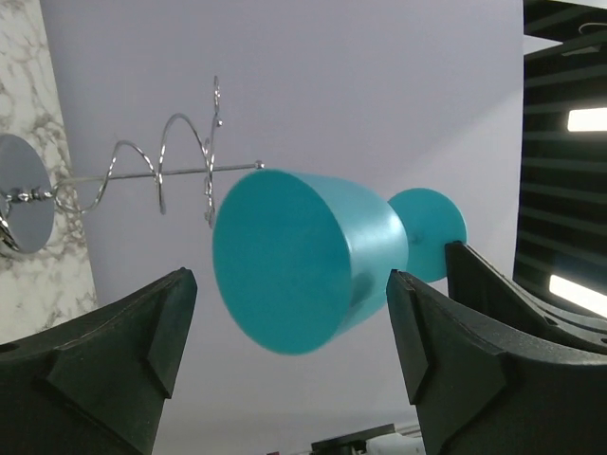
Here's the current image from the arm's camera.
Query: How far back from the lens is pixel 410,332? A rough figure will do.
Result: Around 118 millimetres.
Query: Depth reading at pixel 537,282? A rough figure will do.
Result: Estimated at 2234 millimetres.
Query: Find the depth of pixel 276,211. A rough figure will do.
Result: 152 millimetres or so.
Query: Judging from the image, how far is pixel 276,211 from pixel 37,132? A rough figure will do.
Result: 556 millimetres
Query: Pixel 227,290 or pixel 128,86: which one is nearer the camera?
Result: Pixel 227,290, by the look of it.
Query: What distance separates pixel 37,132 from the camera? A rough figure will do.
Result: Somewhere near 535 millimetres.
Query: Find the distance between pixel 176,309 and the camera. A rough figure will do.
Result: The depth is 127 millimetres.
